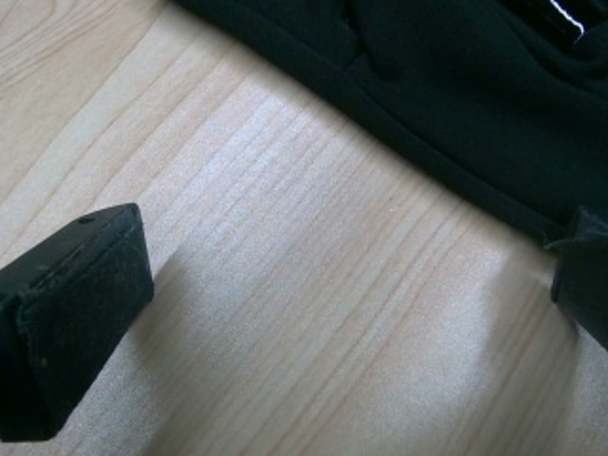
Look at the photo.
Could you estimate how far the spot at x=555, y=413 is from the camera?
8.3 cm
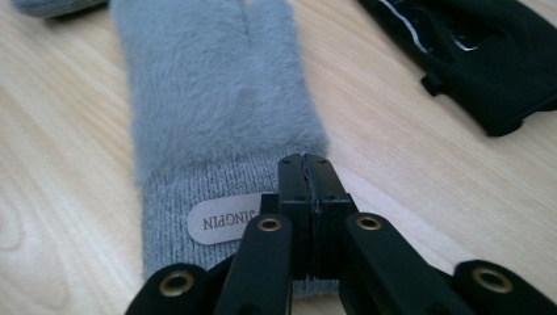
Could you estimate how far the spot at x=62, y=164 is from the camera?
14.7 cm
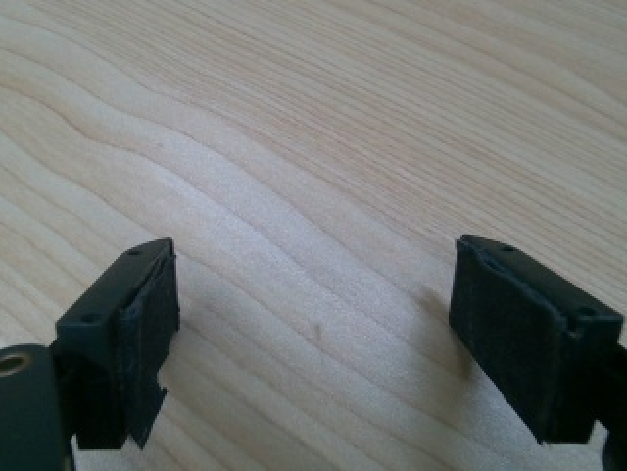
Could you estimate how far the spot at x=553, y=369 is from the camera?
6.4 cm
